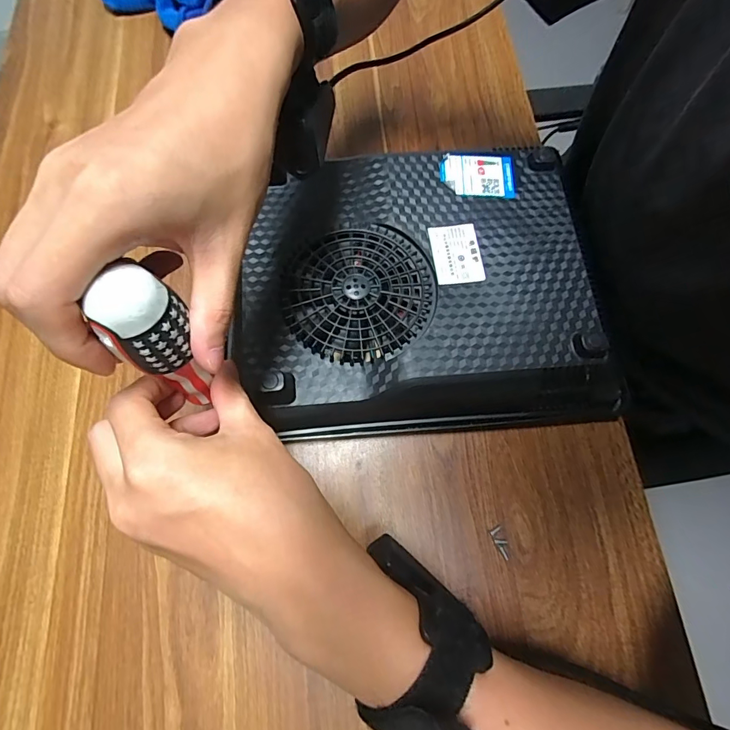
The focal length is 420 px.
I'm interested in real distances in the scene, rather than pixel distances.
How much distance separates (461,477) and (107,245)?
0.298 meters

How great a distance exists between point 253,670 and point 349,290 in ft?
0.949

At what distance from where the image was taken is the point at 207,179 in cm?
16.7

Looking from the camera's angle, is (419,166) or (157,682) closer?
(157,682)

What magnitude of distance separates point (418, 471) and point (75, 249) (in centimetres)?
28.2

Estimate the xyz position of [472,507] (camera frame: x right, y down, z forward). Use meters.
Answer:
(0.088, 0.116, 0.344)

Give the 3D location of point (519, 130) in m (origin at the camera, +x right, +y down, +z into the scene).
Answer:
(0.173, -0.262, 0.472)

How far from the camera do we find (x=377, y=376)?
0.330 metres

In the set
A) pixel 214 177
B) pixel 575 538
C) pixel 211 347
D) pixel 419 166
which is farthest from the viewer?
pixel 419 166

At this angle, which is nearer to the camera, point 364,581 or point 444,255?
point 364,581

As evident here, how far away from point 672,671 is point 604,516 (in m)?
0.112

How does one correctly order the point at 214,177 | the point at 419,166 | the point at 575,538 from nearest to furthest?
the point at 214,177 → the point at 575,538 → the point at 419,166

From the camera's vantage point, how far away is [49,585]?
31.3cm

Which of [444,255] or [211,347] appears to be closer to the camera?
[211,347]

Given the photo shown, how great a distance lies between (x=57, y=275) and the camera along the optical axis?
145 millimetres

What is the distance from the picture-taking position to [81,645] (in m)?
0.302

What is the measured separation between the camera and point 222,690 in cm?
29.7

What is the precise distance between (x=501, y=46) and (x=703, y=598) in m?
0.706

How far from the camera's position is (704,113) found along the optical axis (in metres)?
0.236

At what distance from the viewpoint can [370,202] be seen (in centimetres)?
37.9

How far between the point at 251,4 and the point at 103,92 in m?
0.414

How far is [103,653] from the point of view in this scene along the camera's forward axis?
30.2 centimetres

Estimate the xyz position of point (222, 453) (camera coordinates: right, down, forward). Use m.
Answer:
(-0.063, 0.039, 0.188)
